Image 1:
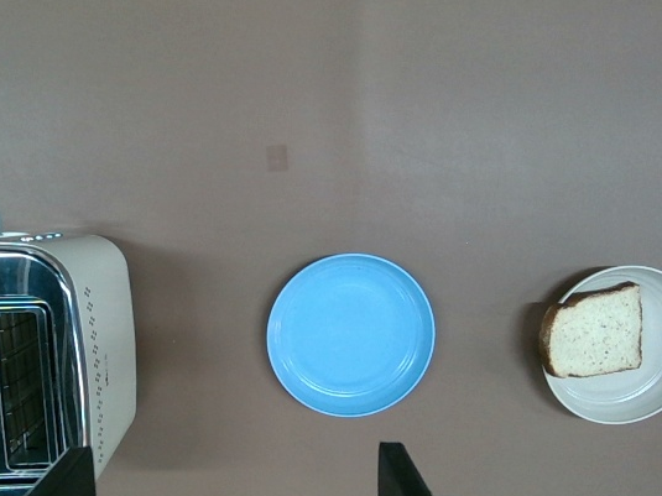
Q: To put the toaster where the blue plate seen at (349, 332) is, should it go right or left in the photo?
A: Right.
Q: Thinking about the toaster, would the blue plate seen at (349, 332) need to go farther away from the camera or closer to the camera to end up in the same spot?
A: Closer.
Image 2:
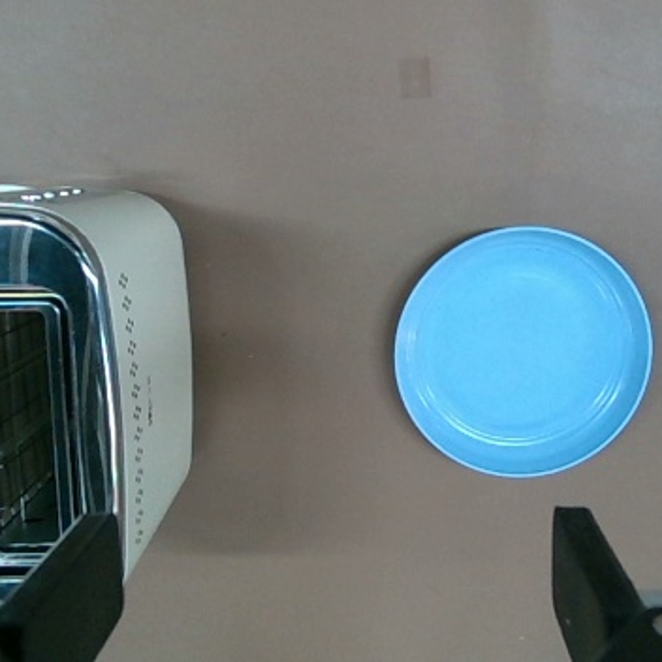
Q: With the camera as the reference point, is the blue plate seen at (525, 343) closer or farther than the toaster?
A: Farther.
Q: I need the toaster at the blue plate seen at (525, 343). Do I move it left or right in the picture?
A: Right.
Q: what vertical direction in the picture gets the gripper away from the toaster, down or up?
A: Down.
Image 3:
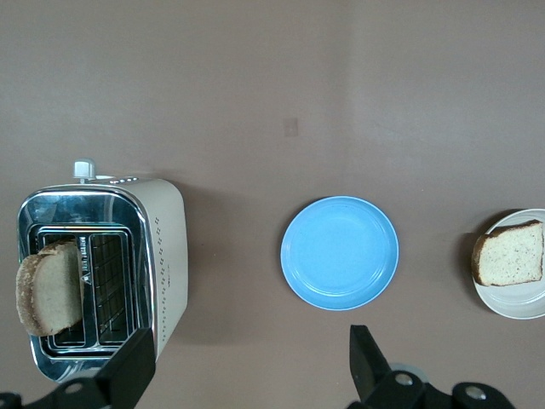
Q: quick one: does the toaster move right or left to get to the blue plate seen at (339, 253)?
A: Right.
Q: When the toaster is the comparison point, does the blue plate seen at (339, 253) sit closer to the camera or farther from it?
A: Farther.
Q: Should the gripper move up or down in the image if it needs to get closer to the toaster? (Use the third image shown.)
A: Up.
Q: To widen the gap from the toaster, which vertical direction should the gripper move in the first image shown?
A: Down.
